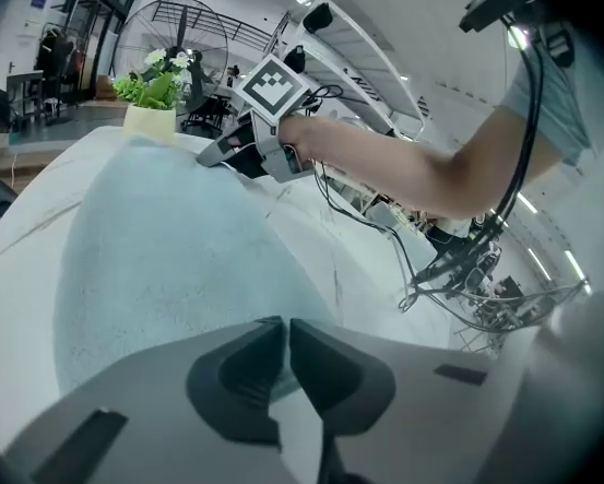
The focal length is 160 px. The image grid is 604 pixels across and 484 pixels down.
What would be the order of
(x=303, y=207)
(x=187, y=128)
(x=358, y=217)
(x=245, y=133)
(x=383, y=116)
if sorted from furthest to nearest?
(x=187, y=128)
(x=383, y=116)
(x=358, y=217)
(x=303, y=207)
(x=245, y=133)

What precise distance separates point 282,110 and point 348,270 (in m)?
0.226

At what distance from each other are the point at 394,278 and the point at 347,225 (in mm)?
150

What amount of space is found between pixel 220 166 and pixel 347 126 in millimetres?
197

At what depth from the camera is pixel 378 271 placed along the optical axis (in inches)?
11.35

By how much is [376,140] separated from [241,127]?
0.579 ft

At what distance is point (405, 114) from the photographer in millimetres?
1773

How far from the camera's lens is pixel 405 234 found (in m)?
1.448

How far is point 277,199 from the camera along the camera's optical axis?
28.9 cm

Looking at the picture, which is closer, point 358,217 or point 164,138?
point 164,138

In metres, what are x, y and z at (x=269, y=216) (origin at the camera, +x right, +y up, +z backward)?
(-0.047, 0.036, -0.232)

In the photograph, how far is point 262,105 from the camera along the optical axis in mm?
155

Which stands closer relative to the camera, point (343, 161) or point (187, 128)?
point (343, 161)

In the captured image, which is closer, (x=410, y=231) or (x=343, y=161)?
(x=343, y=161)

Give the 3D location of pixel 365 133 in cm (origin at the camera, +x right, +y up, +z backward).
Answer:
(8.7, 14.4, -19.4)

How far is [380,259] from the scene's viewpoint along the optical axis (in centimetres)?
33.6

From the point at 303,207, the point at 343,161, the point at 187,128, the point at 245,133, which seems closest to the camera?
the point at 245,133

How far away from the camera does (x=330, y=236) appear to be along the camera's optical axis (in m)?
0.285

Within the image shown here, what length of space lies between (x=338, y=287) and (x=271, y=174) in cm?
18.3

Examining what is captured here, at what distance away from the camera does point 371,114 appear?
4.847ft

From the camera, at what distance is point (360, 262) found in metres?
0.274

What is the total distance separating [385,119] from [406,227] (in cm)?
113.7

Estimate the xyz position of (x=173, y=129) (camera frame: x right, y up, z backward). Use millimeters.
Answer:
(-237, 215, -218)
